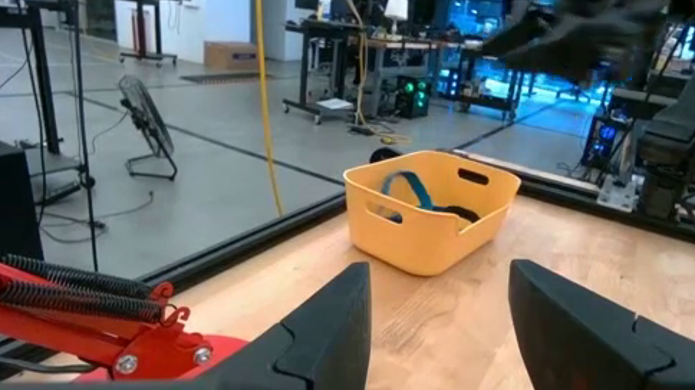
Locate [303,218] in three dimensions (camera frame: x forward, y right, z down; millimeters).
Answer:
(537, -48, 27)

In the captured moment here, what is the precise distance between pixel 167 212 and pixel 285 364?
256.0cm

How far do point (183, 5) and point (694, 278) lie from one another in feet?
20.296

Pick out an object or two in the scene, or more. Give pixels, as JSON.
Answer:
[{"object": "bin", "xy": [431, 211]}]

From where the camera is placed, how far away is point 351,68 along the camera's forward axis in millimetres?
4910

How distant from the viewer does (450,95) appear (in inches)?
206.27

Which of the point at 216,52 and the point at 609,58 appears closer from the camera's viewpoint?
the point at 609,58

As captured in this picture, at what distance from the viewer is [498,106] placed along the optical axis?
494.9 centimetres

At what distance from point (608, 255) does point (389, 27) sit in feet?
14.100

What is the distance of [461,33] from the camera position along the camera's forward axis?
4.730m

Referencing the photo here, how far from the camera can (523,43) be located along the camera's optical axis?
0.462 m

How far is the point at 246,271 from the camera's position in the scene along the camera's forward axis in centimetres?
44.6

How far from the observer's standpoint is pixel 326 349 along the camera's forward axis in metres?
0.066

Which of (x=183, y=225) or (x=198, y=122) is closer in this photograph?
(x=183, y=225)

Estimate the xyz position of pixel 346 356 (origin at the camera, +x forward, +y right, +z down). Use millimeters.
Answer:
(76, 0, 26)

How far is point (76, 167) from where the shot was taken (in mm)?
2672

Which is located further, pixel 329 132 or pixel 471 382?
pixel 329 132

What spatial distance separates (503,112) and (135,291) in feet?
17.200
